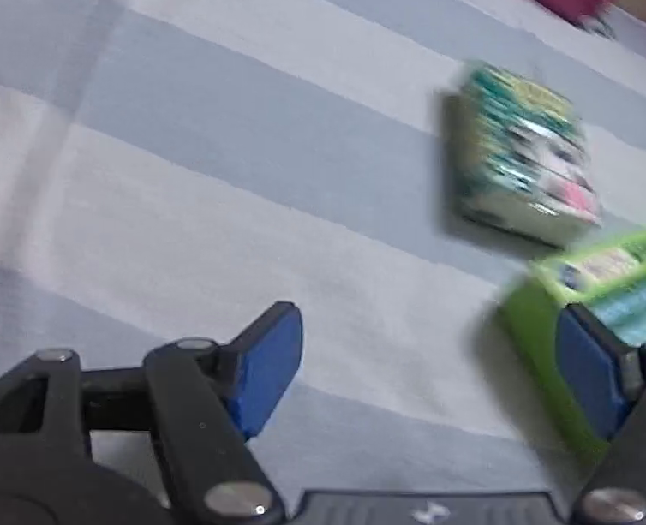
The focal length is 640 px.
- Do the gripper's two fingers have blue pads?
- Yes, both fingers have blue pads on them.
- How far is the surface at 70,332 from where the picture was taken? Answer in a sentence.
- The distance between the lens and the surface at 70,332 is 16.3 cm.
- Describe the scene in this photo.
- A black gripper with its fingers spread apart is held over striped fabric. Two colourful packages lie on the right side, one partly behind a gripper finger, and a bit of something dark red shows at the top right corner.
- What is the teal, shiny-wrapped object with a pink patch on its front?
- It looks like a small plastic-wrapped packet, possibly of tissues.
- For this image, determine the depth of the blue-and-white striped sheet at 56,28. Answer in a sentence.
- Measured from the camera, the blue-and-white striped sheet at 56,28 is 21.1 cm away.
